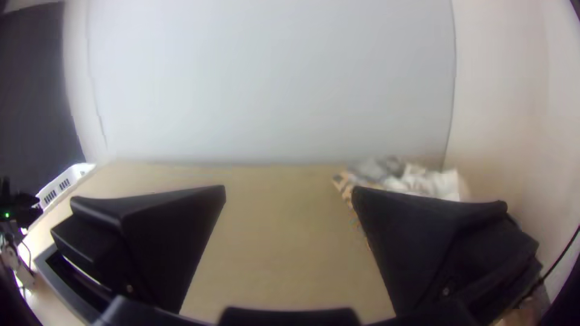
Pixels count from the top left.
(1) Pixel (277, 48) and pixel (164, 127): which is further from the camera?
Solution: pixel (164, 127)
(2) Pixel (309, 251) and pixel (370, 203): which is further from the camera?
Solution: pixel (309, 251)
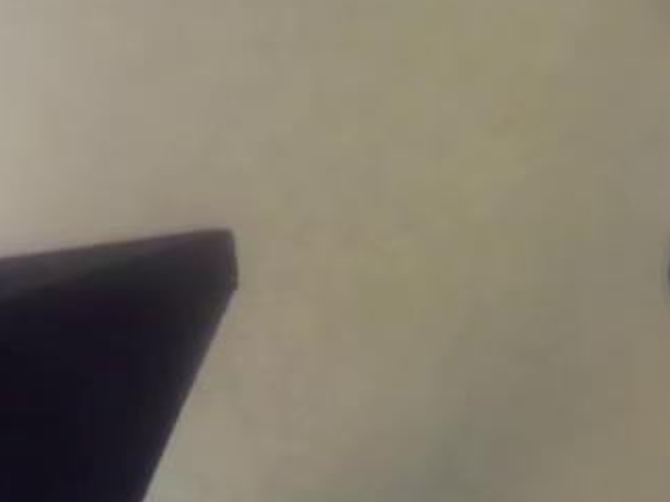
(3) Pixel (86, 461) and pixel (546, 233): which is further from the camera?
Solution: pixel (546, 233)
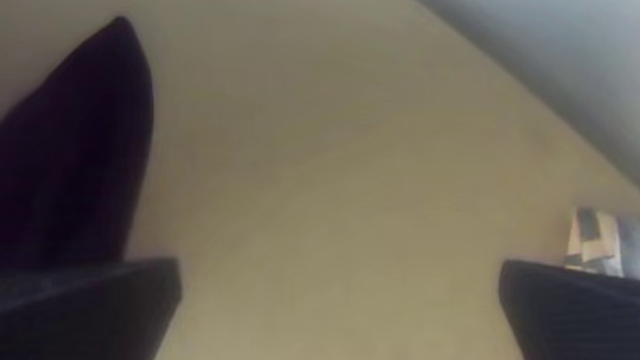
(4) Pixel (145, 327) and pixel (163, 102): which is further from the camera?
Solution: pixel (163, 102)
